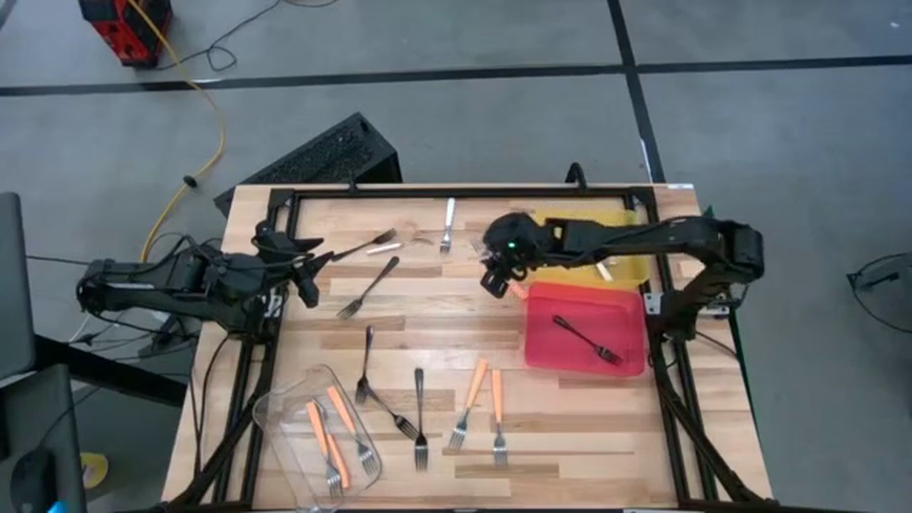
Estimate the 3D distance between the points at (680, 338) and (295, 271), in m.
0.767
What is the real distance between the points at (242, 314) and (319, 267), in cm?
20.0
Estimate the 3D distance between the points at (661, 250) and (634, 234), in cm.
4.6
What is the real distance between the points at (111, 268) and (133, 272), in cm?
4.8
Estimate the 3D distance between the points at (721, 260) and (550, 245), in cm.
25.3
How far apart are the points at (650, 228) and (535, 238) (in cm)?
18.3
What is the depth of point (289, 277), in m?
0.810
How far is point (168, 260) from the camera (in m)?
0.738
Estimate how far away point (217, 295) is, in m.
0.748
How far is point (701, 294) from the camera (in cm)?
79.8
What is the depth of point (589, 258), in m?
0.746
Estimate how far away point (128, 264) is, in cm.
75.7
